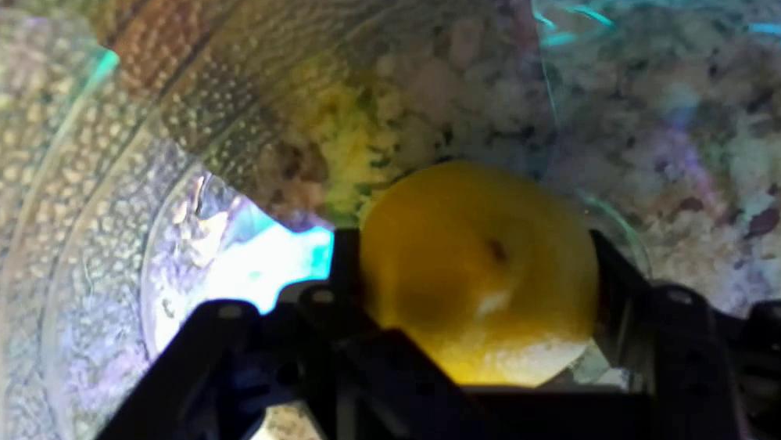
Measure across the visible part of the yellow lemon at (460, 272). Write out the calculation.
Physical span: about 5.8 cm
Edge pixels: (361, 270), (597, 276)
Span in pixels = sqrt((597 - 361)^2 + (276 - 270)^2) = 236 px
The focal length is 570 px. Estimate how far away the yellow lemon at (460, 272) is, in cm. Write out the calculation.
Distance = focal length * physical span / span in pixels = 570 * 5.8 / 236 = 14.0 cm
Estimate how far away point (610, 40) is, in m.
0.17
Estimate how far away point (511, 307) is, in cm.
13.0
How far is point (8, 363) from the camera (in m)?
0.12
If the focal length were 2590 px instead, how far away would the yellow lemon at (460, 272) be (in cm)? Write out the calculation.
Distance = focal length * physical span / span in pixels = 2590 * 5.8 / 236 = 63.7 cm
